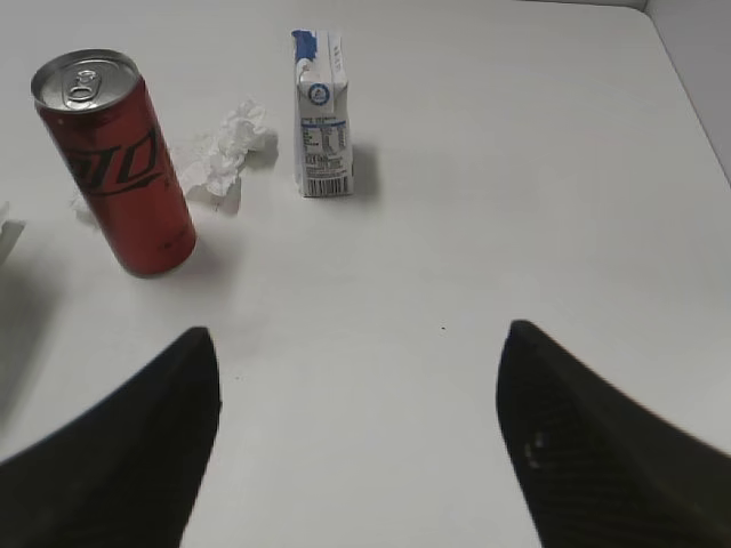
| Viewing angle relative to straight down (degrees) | 36 |
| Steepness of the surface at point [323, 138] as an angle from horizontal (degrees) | 89 |
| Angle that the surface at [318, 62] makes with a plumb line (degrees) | 80 |
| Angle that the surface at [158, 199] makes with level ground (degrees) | 88 |
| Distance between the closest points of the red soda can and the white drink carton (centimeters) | 8.2 |
